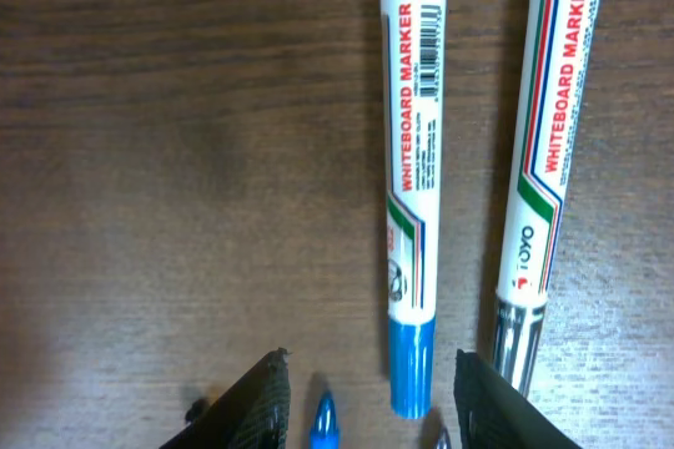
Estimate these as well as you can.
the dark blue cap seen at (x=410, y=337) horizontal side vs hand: Right.
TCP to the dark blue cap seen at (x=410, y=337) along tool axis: 29 millimeters.
